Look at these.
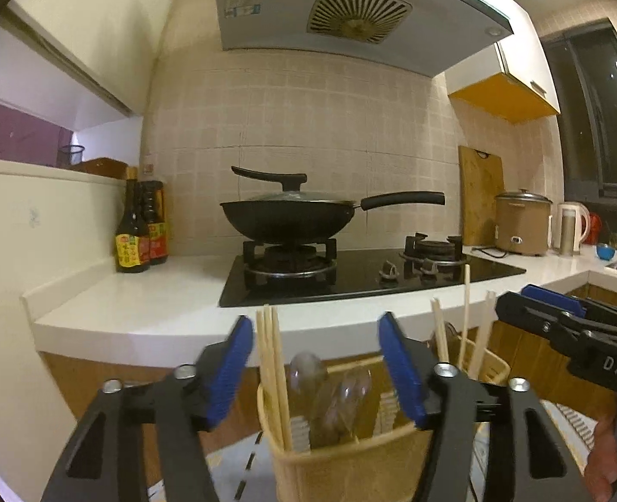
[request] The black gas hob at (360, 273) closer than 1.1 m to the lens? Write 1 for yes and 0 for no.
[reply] 1
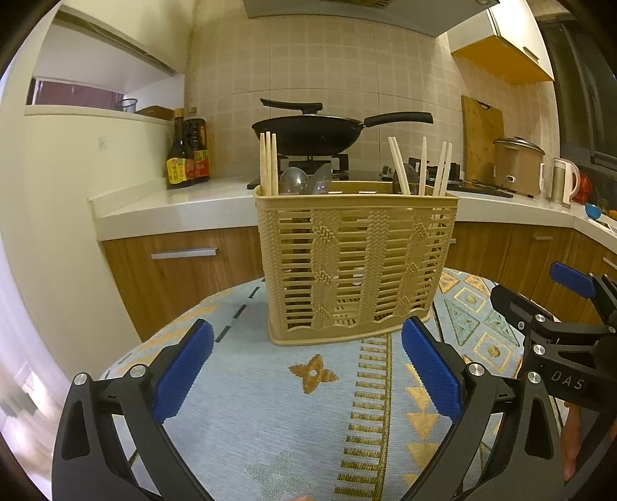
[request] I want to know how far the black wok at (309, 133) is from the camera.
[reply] Approximately 0.53 m.
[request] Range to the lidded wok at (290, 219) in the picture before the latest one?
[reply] Approximately 0.51 m.
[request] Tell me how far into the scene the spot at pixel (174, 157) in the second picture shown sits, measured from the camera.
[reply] Approximately 0.62 m.
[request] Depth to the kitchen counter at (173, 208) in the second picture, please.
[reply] Approximately 0.36 m.
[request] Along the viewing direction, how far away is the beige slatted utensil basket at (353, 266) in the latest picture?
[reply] Approximately 0.20 m.
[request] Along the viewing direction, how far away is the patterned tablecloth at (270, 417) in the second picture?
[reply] Approximately 0.15 m.
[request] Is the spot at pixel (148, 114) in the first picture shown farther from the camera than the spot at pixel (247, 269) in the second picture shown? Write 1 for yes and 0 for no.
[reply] 1
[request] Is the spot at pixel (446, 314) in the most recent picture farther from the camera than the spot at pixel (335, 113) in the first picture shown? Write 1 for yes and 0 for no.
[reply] 0
